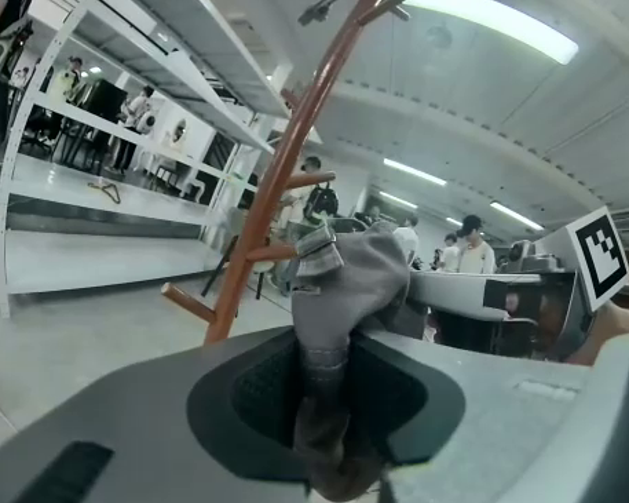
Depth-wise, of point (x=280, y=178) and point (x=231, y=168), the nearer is point (x=280, y=178).
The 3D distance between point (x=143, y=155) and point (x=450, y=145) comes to 6.23m.
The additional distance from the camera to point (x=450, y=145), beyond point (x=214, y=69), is 1.21m.
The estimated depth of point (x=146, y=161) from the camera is 3.86m.
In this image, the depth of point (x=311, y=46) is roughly 1.80m.
